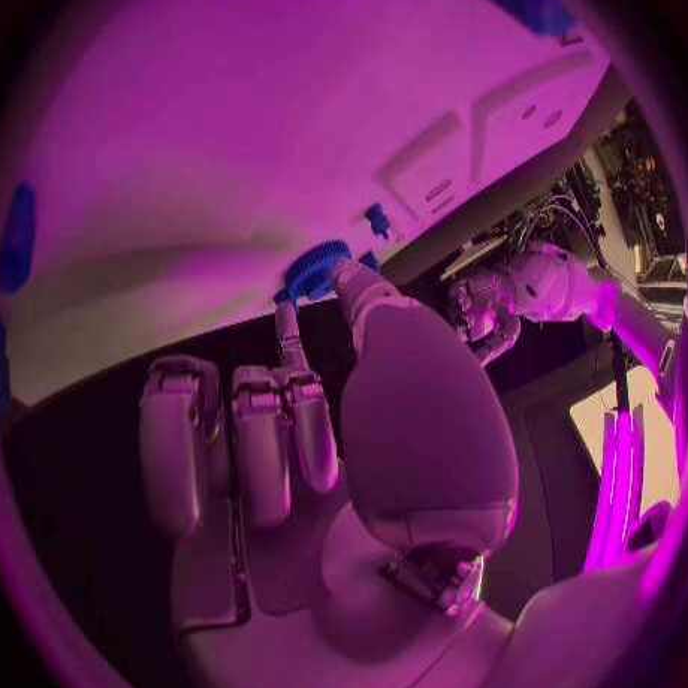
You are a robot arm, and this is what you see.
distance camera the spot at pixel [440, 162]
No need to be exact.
10 cm
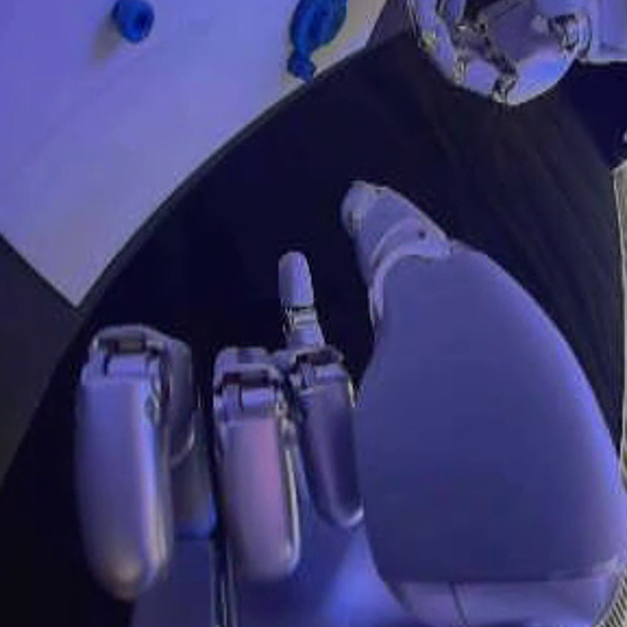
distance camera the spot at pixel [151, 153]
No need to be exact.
18 cm
